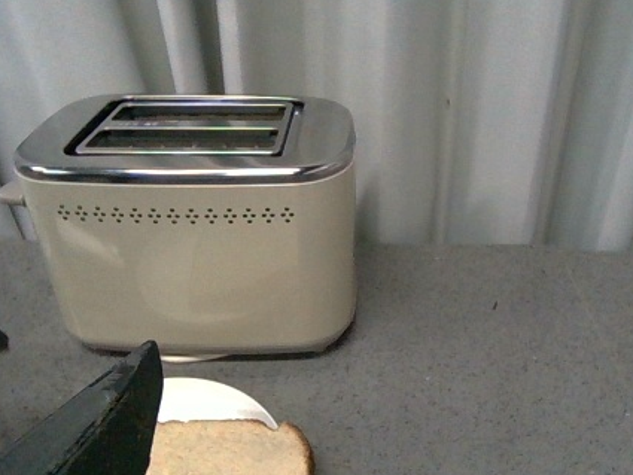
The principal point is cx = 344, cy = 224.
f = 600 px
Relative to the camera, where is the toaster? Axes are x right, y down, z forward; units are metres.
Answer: (-0.107, -0.006, 0.417)
